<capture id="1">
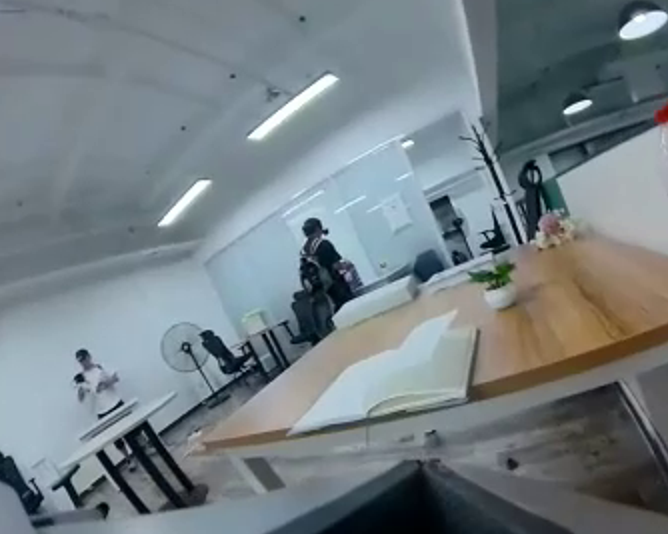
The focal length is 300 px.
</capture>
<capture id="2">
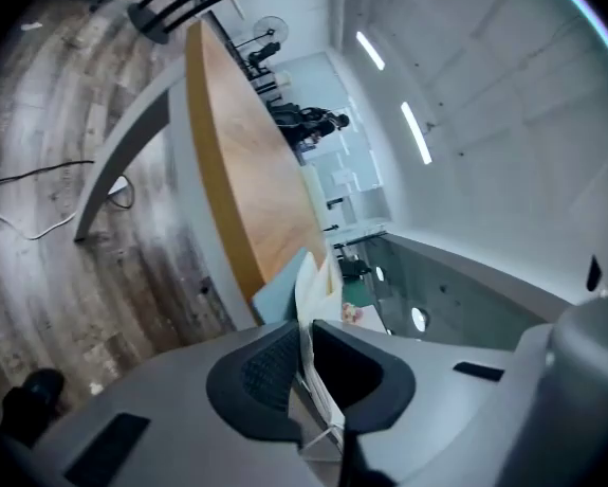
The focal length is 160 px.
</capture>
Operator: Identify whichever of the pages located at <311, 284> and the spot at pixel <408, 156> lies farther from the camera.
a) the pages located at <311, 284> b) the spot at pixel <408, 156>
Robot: b
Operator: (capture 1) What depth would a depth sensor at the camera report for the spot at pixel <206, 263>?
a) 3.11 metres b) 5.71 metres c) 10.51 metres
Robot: b
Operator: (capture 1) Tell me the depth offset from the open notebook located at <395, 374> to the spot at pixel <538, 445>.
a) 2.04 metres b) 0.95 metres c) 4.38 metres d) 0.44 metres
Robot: d
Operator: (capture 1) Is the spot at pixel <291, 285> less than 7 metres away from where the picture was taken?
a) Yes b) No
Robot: a
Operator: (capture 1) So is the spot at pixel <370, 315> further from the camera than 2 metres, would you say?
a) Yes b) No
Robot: b
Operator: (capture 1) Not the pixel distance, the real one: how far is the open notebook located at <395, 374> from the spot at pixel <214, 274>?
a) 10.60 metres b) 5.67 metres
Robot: b
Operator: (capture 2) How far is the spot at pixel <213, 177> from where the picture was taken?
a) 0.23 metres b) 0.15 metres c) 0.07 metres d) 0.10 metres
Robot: d
